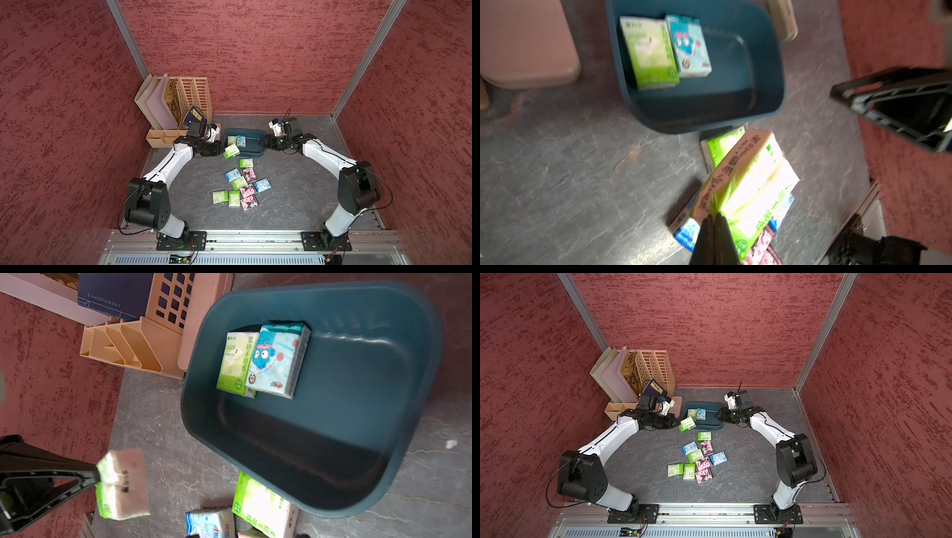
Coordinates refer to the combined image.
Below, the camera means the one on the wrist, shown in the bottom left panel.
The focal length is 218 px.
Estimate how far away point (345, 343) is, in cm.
21.9
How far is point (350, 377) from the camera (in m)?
0.213
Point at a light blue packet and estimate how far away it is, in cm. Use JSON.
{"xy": [280, 358], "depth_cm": 23.6}
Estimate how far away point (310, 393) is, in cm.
23.8
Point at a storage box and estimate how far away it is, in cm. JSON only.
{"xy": [407, 369], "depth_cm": 18.4}
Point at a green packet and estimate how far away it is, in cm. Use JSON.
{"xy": [238, 364], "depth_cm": 27.3}
